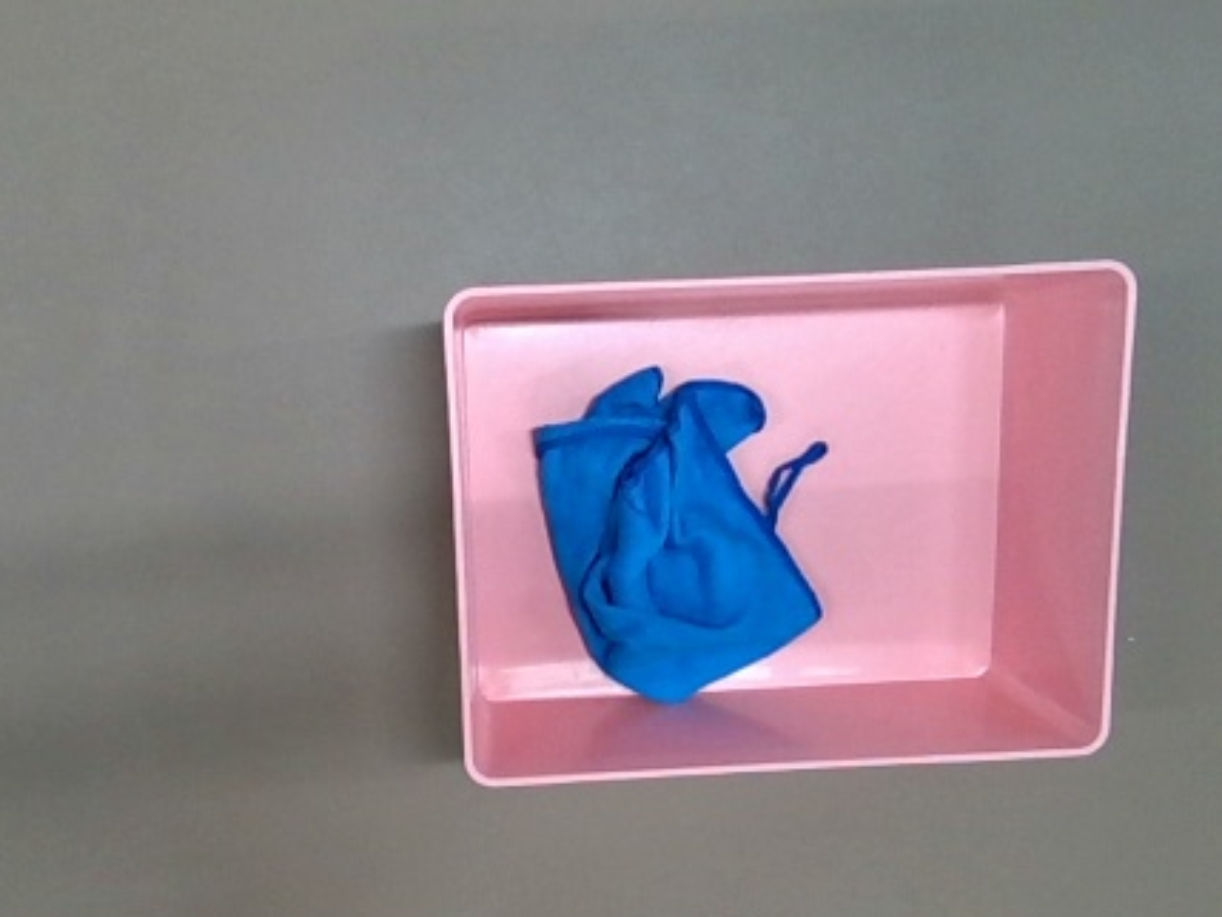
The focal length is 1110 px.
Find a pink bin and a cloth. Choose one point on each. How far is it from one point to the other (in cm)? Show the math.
Pink bin: at (1069, 516), depth ≈ 55.1 cm
Cloth: at (670, 545), depth ≈ 58.9 cm
Difference across the image ≈ 19.5 cm
Depth difference = 58.9 - 55.1 = 3.8 cm
Total distance = sqrt(difference across the image^2 + depth difference^2) = sqrt(19.5^2 + 3.8^2) = 19.9 cm
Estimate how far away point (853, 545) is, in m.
0.62
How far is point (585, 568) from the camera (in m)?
0.60
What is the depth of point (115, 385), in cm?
60.3
